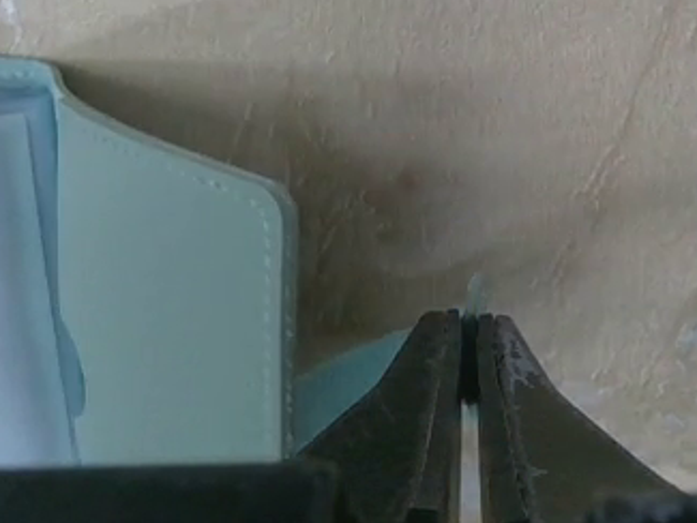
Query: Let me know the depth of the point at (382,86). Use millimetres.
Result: I'd say 170mm.
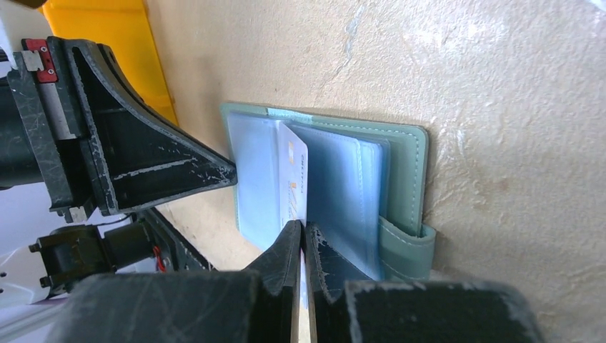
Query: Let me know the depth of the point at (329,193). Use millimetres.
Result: I'd say 153mm.
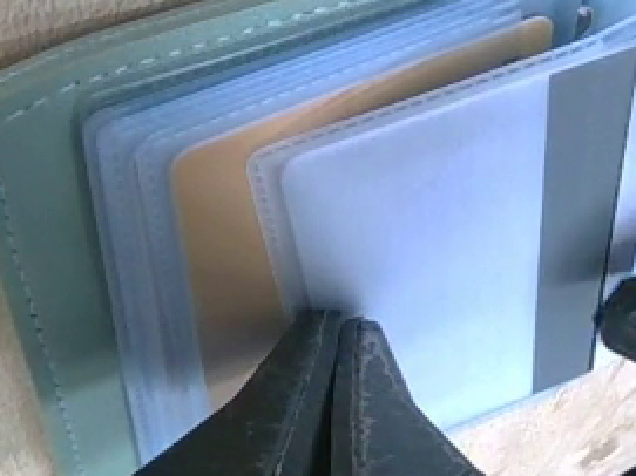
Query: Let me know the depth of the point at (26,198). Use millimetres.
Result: I'd say 115mm.
